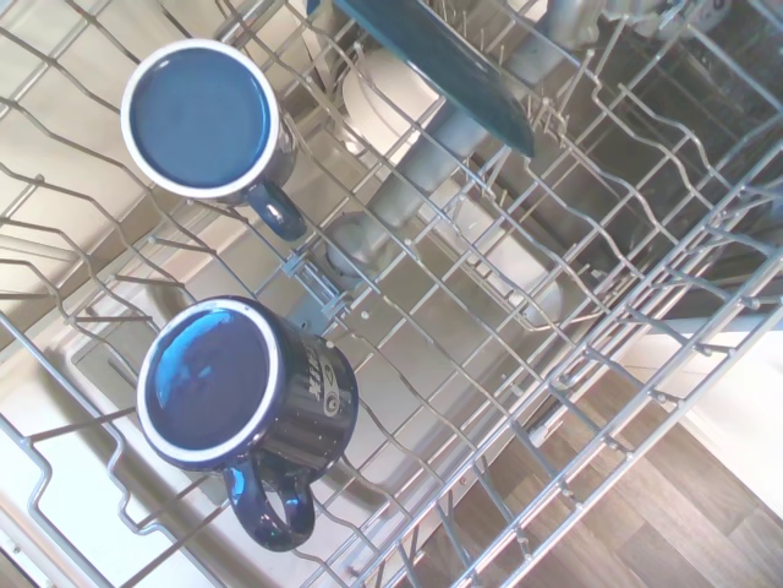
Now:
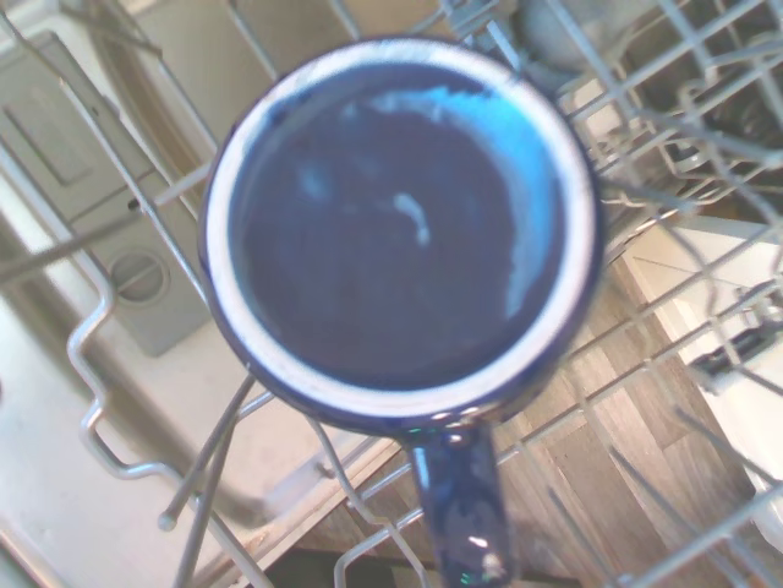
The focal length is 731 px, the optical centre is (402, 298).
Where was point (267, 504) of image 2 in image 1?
out of view
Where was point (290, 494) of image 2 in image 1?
out of view
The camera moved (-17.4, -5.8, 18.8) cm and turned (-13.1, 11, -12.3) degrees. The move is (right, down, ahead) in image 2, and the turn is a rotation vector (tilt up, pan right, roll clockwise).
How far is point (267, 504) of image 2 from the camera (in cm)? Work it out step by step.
Match in image 1: out of view, so can't triangulate
Depth: about 52.5 cm
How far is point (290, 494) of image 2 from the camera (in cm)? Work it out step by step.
Match in image 1: out of view, so can't triangulate
Depth: about 53.0 cm
